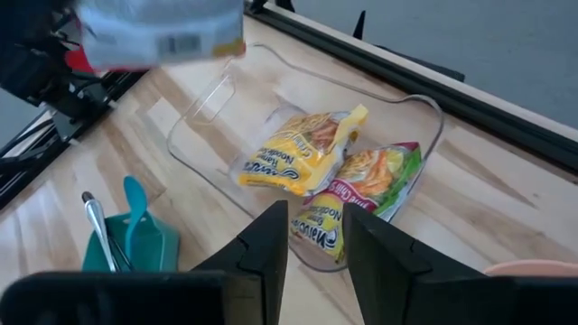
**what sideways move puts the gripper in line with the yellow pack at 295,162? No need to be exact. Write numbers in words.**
left four millimetres

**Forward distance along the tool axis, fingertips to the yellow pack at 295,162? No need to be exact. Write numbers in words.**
one hundred seventy-seven millimetres

